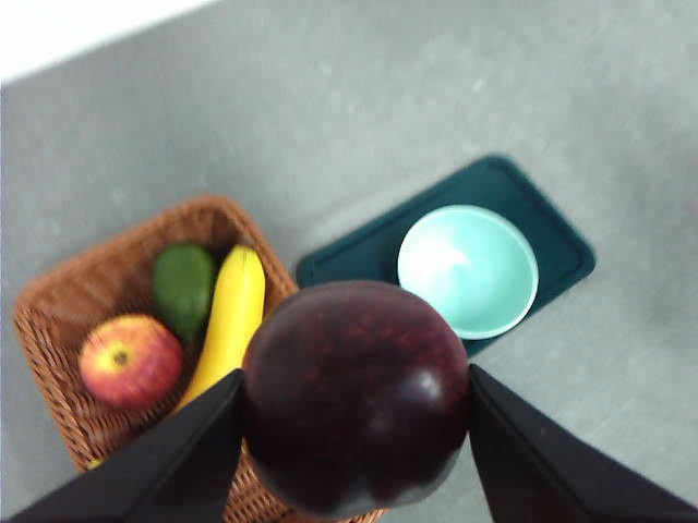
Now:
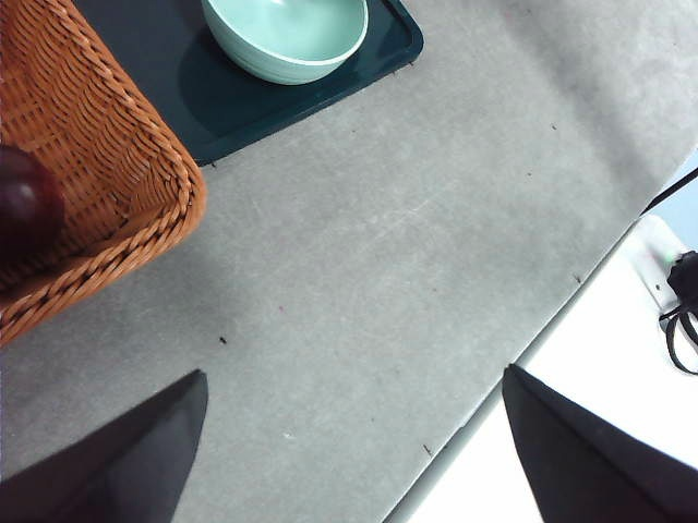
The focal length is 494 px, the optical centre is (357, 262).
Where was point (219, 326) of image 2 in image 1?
out of view
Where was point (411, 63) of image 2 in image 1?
[584, 280]
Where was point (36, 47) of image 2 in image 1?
hidden
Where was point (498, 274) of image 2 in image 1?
hidden
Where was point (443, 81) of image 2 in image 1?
[618, 293]
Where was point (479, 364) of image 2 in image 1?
out of view
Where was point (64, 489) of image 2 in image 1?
on the gripper
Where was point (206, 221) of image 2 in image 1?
hidden
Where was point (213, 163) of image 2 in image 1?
hidden
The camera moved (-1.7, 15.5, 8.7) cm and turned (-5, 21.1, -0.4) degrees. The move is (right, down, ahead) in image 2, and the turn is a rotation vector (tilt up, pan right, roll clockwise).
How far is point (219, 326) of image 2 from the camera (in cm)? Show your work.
Same point in image 1: out of view, so can't triangulate
Estimated depth ~ 31.3 cm
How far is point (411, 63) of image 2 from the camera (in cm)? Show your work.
Same point in image 1: (584, 280)
Lens distortion: small
With the camera's turn undone = (584, 280) rotated by (5, -21.1, 0.4) degrees = (388, 238)
Shift in y = 238 - 63 = 175 px
Pixels from centre = 238 - 262 = -24 px
Depth = (focal length * move down - pixels from centre * move ahead) / shift = (494 * 15.5 - (-24) * 8.7) / 175 = (7657 - (-208.8)) / 175 = 7865.8 / 175 = 44.9 cm
